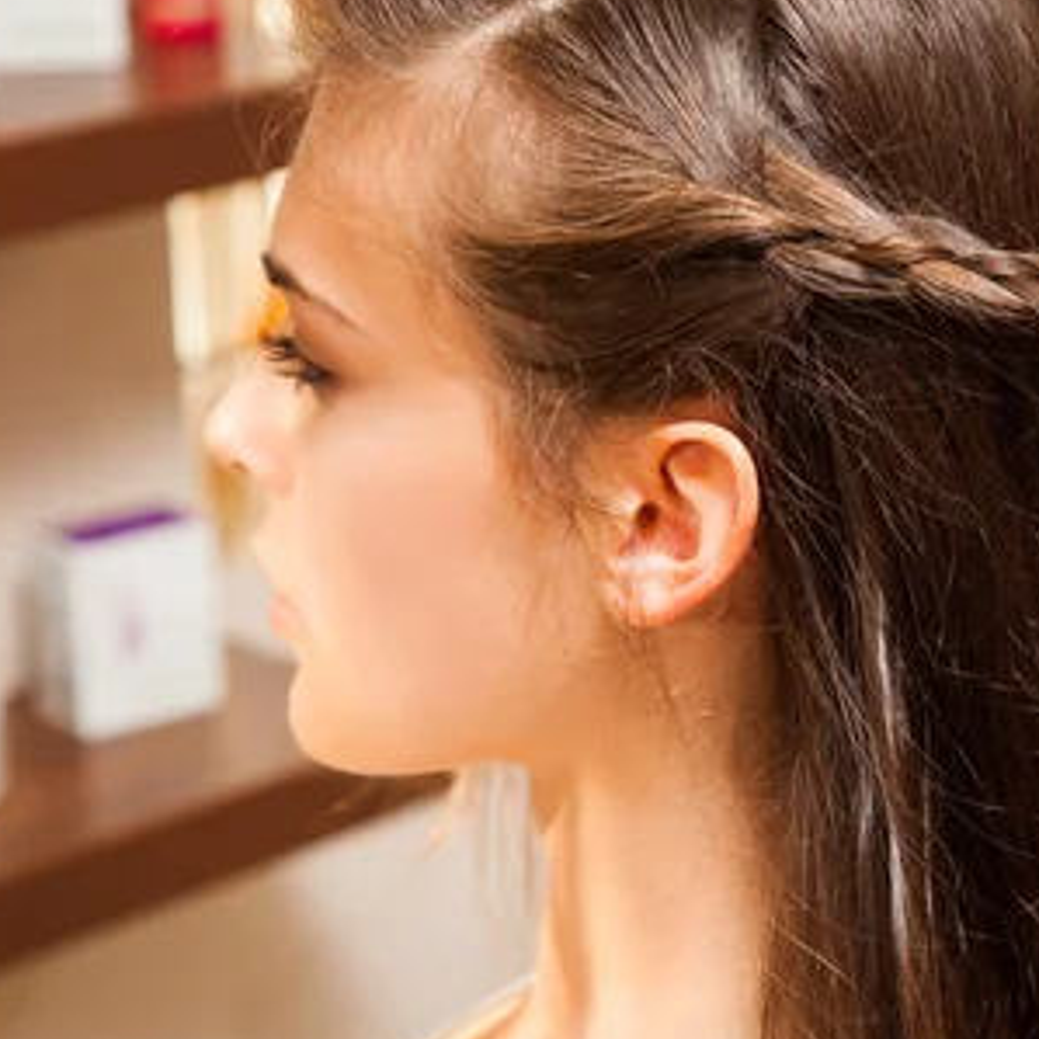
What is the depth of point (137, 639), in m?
1.677
